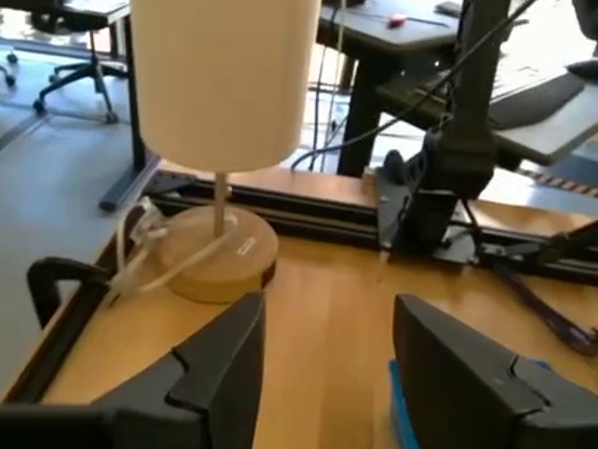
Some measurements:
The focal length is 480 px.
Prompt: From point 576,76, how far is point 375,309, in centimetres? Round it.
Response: 95 cm

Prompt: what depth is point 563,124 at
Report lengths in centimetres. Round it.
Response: 91 cm

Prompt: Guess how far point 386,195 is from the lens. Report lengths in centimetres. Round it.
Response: 70 cm

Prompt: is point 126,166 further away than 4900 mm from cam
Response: no

